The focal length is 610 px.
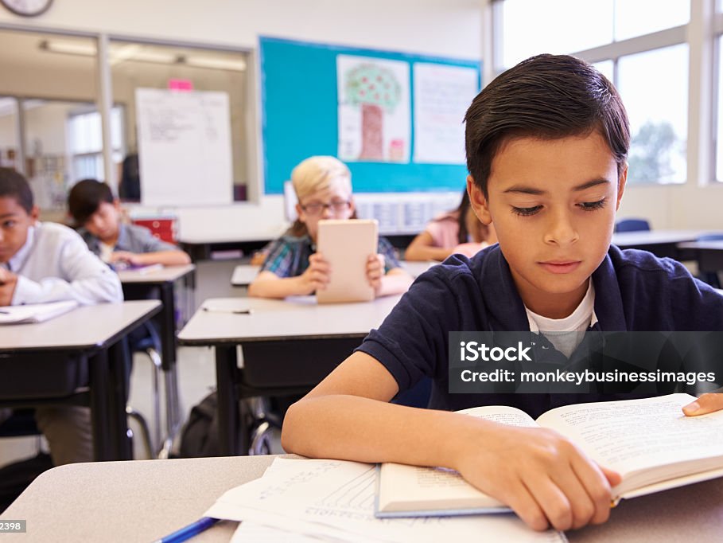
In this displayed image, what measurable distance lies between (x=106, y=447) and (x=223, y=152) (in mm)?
3631

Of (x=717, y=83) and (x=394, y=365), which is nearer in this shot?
(x=394, y=365)

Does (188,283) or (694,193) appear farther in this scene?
(694,193)

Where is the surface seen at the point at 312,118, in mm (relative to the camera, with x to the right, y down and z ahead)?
(-409, -1293, 5135)

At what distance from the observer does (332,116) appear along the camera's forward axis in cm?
522

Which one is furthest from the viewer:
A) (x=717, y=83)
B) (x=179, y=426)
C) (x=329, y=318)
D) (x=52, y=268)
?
(x=717, y=83)

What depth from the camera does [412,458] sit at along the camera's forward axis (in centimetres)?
59

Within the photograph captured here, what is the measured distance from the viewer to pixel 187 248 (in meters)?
4.62

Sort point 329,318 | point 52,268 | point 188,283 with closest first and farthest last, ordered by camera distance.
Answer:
1. point 329,318
2. point 52,268
3. point 188,283

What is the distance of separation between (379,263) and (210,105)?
3551 millimetres

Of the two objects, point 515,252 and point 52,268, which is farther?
point 52,268

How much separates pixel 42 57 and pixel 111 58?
0.51 metres

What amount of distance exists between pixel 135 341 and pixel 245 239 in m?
2.07

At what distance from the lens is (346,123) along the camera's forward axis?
5299 mm

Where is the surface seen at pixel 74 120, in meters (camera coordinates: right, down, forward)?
(-2.27, -1.19, 4.83)

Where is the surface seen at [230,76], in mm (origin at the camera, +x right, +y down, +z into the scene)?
(-1063, -1576, 4936)

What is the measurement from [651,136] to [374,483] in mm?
5053

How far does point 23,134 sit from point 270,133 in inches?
75.5

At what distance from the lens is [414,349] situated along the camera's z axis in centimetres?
83

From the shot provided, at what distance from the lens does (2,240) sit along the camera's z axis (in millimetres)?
1927

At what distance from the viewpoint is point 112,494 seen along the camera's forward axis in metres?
0.63

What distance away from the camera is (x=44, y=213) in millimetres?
4809

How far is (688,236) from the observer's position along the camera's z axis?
148 inches
